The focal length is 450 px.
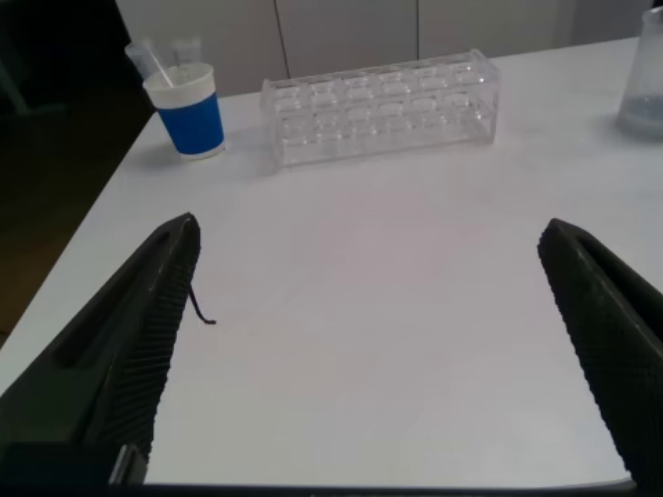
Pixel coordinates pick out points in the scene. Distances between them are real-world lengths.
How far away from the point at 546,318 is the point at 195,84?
40.2cm

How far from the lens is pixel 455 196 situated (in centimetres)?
40.7

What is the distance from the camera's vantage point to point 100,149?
2.470 m

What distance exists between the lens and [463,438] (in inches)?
9.67

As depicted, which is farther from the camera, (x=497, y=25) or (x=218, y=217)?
(x=497, y=25)

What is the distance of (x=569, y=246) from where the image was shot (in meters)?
0.103

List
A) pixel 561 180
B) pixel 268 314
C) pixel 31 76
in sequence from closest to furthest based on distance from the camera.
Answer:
1. pixel 268 314
2. pixel 561 180
3. pixel 31 76

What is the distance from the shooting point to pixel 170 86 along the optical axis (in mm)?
485

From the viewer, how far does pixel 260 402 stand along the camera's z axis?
0.278 meters

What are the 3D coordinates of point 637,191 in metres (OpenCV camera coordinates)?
(0.262, -0.049, 0.381)

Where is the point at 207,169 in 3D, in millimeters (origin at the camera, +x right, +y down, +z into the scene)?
(-140, -90, 505)

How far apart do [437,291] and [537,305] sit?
0.223 ft

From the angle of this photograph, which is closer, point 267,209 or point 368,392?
point 368,392

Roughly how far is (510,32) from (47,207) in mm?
2052

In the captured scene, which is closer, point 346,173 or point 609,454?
point 609,454

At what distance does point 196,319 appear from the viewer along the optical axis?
33.7cm

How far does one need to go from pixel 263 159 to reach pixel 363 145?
0.116 m

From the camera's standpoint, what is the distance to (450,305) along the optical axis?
0.315 m

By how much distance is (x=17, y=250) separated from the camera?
72.15 inches

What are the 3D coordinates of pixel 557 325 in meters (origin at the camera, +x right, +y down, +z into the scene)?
(0.148, 0.050, 0.292)

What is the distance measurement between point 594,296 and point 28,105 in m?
3.939

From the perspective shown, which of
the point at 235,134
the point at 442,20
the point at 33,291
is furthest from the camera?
the point at 33,291

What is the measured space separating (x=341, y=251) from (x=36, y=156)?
279.2 centimetres
